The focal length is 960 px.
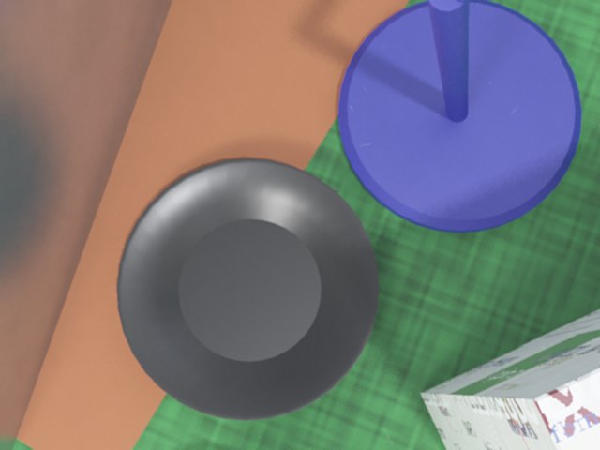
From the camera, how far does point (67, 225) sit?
19.94 inches

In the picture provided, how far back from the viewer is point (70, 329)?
1.776 ft

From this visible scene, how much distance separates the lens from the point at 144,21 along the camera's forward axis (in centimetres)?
53.2

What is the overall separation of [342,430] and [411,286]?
89 mm

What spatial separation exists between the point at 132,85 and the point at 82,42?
97mm

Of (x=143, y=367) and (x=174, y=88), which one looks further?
(x=174, y=88)

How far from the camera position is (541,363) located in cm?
33.4

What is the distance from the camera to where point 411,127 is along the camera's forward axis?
536 millimetres

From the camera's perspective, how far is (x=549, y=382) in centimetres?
25.4

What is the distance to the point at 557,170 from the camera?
529 mm

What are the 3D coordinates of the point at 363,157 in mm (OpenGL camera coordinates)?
(35, 37, -534)

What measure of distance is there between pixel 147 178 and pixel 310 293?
117 mm

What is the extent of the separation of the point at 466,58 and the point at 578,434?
170 mm

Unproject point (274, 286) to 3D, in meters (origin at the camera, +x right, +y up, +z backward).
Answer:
(-0.014, -0.035, -0.537)

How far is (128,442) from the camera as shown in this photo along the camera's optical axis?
1.737 ft

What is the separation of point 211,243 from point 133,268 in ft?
0.15

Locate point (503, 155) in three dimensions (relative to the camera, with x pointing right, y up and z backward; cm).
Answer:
(11.3, 3.9, -53.1)

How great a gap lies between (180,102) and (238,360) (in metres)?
0.15

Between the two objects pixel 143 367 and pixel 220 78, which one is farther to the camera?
pixel 220 78

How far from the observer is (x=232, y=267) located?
0.54m
